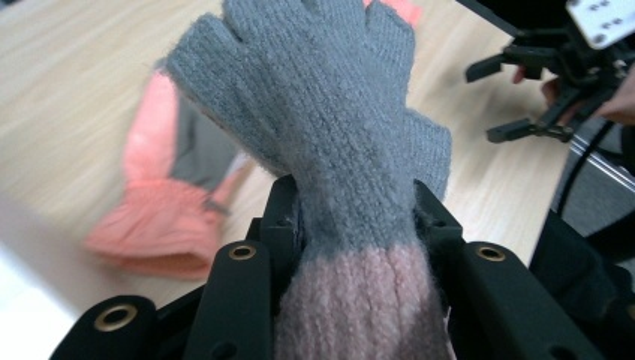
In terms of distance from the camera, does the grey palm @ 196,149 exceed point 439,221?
yes
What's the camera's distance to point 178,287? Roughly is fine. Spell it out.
two hundred sixty-nine millimetres
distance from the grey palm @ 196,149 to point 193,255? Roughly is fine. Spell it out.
ninety millimetres
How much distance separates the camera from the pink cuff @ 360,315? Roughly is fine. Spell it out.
sixty-eight millimetres
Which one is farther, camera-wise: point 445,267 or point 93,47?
point 93,47
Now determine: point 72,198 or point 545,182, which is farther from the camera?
point 545,182
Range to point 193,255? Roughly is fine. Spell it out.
two hundred fifty-nine millimetres
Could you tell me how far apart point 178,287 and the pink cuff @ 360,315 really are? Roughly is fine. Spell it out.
two hundred forty-four millimetres
